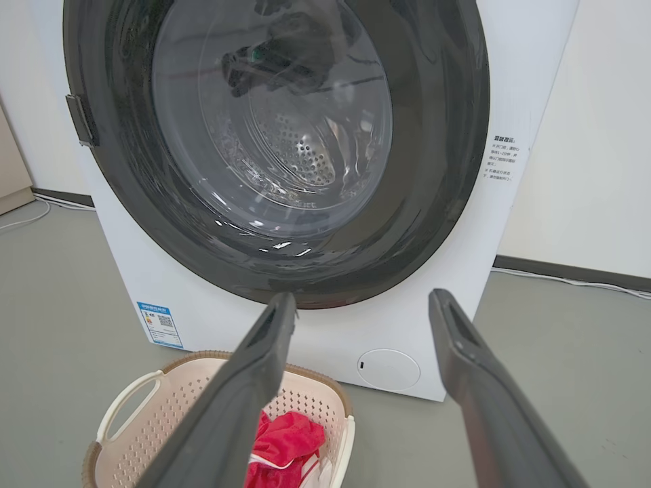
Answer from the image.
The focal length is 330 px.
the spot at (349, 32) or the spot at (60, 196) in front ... the spot at (349, 32)
